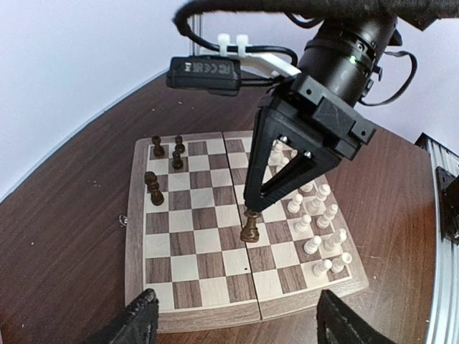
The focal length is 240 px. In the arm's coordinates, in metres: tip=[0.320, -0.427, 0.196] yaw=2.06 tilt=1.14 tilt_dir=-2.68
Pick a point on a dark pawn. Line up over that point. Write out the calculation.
Dark pawn: at (158, 150)
Going straight down, the gripper lands at: (227, 334)
Gap right in the picture: about -0.111 m
Gap up in the picture: about 0.237 m
Picture right, in the arm's axes = (cos(yaw), sin(yaw)) = (cos(2.06), sin(2.06)) = (-0.470, 0.883)
Picture up, in the arm's axes = (-sin(yaw), cos(yaw)) = (-0.883, -0.470)
Move = gap right * picture right + gap up * picture up = -0.111 * (-0.470, 0.883) + 0.237 * (-0.883, -0.470) = (-0.157, -0.209) m
New position = tip + move = (0.320, -0.427) + (-0.157, -0.209) = (0.163, -0.636) m
Length of the move = sqrt((-0.157)^2 + (-0.209)^2) = 0.261 m
Lined up before moving (within 0.02 m)? 0.261 >= 0.02, so no
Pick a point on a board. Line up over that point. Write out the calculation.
Board: at (212, 281)
Going straight down, the gripper lands at: (227, 334)
Gap right in the picture: about -0.018 m
Gap up in the picture: about 0.055 m
Picture right, in the arm's axes = (cos(yaw), sin(yaw)) = (cos(2.06), sin(2.06)) = (-0.470, 0.883)
Picture up, in the arm's axes = (-sin(yaw), cos(yaw)) = (-0.883, -0.470)
Move = gap right * picture right + gap up * picture up = -0.018 * (-0.470, 0.883) + 0.055 * (-0.883, -0.470) = (-0.040, -0.042) m
New position = tip + move = (0.320, -0.427) + (-0.040, -0.042) = (0.280, -0.469) m
Length of the move = sqrt((-0.040)^2 + (-0.042)^2) = 0.058 m
Lined up before moving (within 0.02 m)? 0.058 >= 0.02, so no
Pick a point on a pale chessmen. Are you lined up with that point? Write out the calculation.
Pale chessmen: at (324, 220)
Going straight down, the gripper lands at: (227, 334)
Gap right in the picture: about 0.119 m
Gap up in the picture: about 0.130 m
Picture right, in the arm's axes = (cos(yaw), sin(yaw)) = (cos(2.06), sin(2.06)) = (-0.470, 0.883)
Picture up, in the arm's axes = (-sin(yaw), cos(yaw)) = (-0.883, -0.470)
Move = gap right * picture right + gap up * picture up = 0.119 * (-0.470, 0.883) + 0.130 * (-0.883, -0.470) = (-0.171, 0.044) m
New position = tip + move = (0.320, -0.427) + (-0.171, 0.044) = (0.149, -0.383) m
Length of the move = sqrt((-0.171)^2 + 0.044^2) = 0.177 m
Lined up (within 0.02 m)? 0.177 >= 0.02, so no
